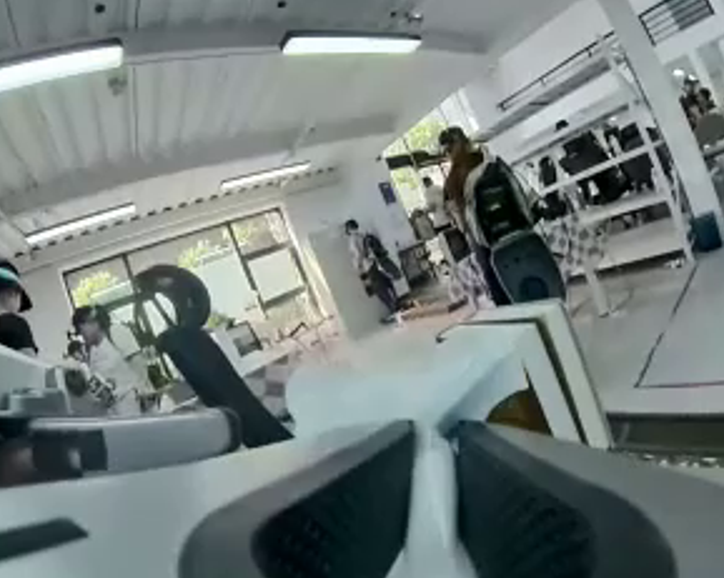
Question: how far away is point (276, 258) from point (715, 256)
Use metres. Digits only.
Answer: 4.78

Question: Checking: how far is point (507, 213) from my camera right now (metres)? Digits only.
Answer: 1.68

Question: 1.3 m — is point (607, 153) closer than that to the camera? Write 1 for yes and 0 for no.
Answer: 0

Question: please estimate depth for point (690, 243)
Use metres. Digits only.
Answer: 2.34

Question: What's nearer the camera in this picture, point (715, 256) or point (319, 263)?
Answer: point (715, 256)

